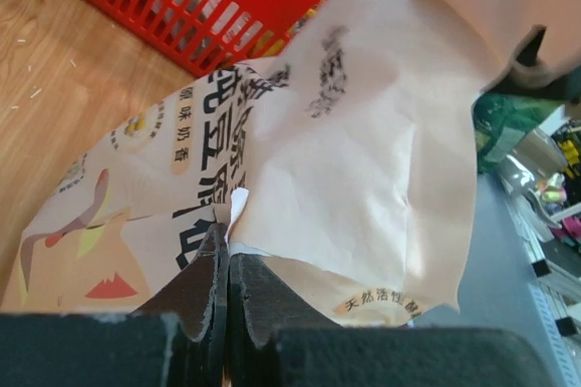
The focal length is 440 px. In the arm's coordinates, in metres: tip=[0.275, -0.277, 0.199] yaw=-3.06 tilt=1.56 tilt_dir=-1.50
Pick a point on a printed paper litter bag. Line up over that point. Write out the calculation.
Printed paper litter bag: at (326, 128)
Where the gripper would land: (228, 233)
Gap right in the image ≈ 0.015 m
Gap up in the image ≈ 0.024 m
Image right, in the arm's axes = (cos(yaw), sin(yaw)) = (cos(-3.06), sin(-3.06)) = (-0.997, -0.082)
Image up, in the arm's axes = (-sin(yaw), cos(yaw)) = (0.082, -0.997)
Move = gap right * image right + gap up * image up = 0.015 * (-0.997, -0.082) + 0.024 * (0.082, -0.997) = (-0.013, -0.025) m
New position = tip + move = (0.275, -0.277) + (-0.013, -0.025) = (0.262, -0.302) m
Length of the move = sqrt((-0.013)^2 + (-0.025)^2) = 0.028 m
Lined up to begin with (within 0.02 m)? 0.028 >= 0.02, so no
